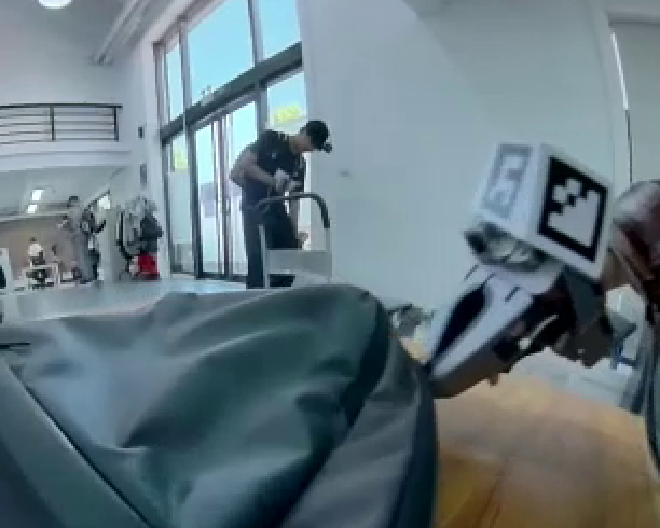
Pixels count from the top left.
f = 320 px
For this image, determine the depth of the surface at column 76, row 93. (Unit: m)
4.73 meters
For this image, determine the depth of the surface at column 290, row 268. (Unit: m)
2.08 meters
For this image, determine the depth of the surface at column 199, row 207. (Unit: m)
5.03 meters
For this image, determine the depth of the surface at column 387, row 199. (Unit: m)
2.94 meters
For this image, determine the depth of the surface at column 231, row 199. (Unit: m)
4.60 meters
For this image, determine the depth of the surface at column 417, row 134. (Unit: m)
2.75 meters
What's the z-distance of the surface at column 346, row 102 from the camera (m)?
3.07 meters
